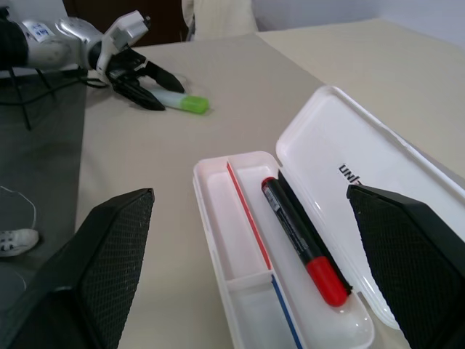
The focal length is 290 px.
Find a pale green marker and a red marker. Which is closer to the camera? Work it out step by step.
Pale green marker: pixel (196, 105), depth: about 40.8 cm
Red marker: pixel (330, 286), depth: about 20.3 cm
Depths: 20.3 < 40.8
Closer to the camera: red marker
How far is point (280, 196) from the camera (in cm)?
26.1
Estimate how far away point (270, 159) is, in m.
0.311
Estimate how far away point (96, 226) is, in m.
0.067
